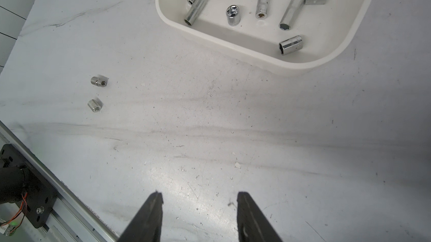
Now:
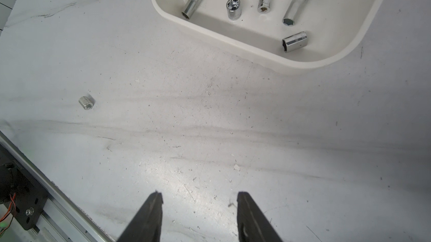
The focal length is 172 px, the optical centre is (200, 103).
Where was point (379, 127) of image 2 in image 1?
[373, 124]
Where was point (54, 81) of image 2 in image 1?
[64, 85]
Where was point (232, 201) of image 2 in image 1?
[232, 201]
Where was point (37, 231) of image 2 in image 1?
[46, 229]
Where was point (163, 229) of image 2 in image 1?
[168, 226]
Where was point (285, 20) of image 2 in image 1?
[281, 25]
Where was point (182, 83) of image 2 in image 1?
[185, 86]
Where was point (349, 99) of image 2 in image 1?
[344, 98]
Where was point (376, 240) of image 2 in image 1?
[373, 234]
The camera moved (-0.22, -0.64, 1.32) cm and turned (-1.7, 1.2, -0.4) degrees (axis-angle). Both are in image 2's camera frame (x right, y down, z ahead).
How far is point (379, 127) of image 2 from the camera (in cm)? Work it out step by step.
In image 1: (373, 124)
Lens distortion: small
With the camera's turn undone = (373, 124) rotated by (1.7, -1.2, 0.4) degrees = (365, 120)
Shift in x = 365 - 379 = -14 px
Pixels from centre = 365 - 200 = 165 px
Depth = (focal length · move right - pixels from centre · move ahead) / shift = (172 · (-0.22) - 165 · 1.32) / (-14) = (-37.84 - 217.8) / (-14) = -255.64 / (-14) = 18.3 cm
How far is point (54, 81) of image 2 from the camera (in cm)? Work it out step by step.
In image 1: (64, 85)
Lens distortion: small
With the camera's turn undone = (64, 85) rotated by (1.7, -1.2, 0.4) degrees = (58, 78)
Shift in x = 58 - 54 = 4 px, too small to triangulate
Estimated depth ≈ 35.4 cm
